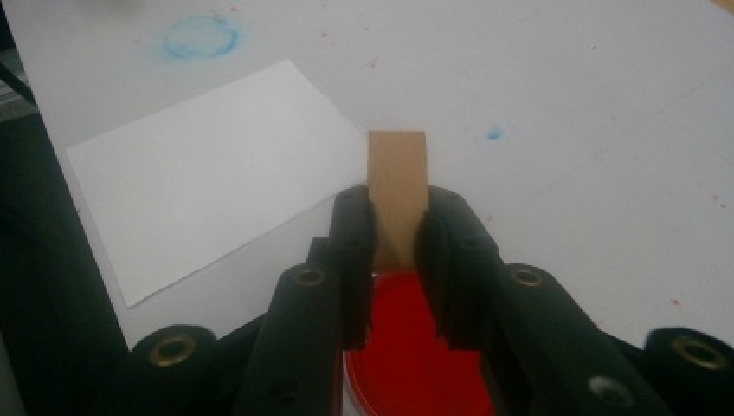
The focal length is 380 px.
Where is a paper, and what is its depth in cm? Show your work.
Pixel: (198, 177)
Opposite edges: (97, 227), (351, 126)
Apparent size = √((351 − 97)² + (227 − 126)²) = 273 px
True size ≈ 14.6 cm
Distance from the camera = focal length × true size ÷ apparent size = 380 × 14.6 ÷ 273 = 20.3 cm
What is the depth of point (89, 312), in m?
0.171
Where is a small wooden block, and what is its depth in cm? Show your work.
Pixel: (399, 174)
Opposite edges: (398, 132), (398, 266)
Apparent size = 266 − 132 = 134 px
True size ≈ 3.4 cm
Distance from the camera = focal length × true size ÷ apparent size = 380 × 3.4 ÷ 134 = 9.6 cm
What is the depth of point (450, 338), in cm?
8.0
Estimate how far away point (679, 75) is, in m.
0.277
